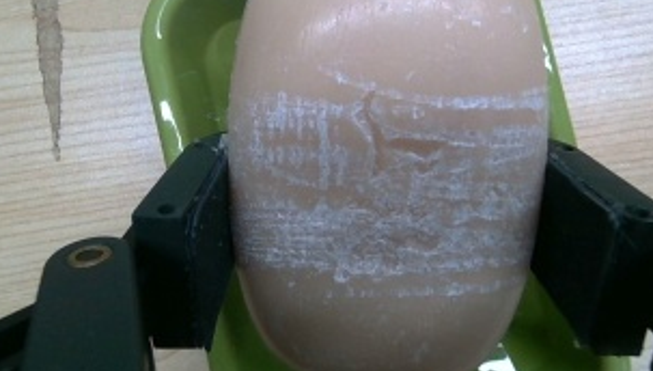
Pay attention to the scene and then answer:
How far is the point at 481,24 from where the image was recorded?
6.8cm

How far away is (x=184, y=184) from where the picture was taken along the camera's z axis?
0.243 feet

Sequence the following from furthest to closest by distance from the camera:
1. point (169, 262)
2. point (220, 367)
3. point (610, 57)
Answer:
point (610, 57) > point (220, 367) > point (169, 262)

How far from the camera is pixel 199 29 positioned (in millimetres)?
120

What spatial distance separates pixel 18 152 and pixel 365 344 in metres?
0.132

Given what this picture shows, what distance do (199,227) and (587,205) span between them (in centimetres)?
5.9

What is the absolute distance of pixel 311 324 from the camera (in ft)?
0.253

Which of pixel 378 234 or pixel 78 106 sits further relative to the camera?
pixel 78 106

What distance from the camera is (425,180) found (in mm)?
70

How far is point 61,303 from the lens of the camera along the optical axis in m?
0.059

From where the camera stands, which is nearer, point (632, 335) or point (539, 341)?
point (632, 335)

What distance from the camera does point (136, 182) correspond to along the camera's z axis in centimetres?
14.6

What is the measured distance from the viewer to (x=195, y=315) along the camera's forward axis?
0.233 ft

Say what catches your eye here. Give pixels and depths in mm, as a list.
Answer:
- green soap dish (186, 39): 116 mm
- soap bar (388, 149): 68 mm

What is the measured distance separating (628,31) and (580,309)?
0.351 ft

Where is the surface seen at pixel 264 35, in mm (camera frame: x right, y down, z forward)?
(-10, -23, 72)

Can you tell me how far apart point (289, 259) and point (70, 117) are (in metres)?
0.110

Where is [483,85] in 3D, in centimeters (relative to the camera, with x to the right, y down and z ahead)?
(2.3, -1.5, 6.8)
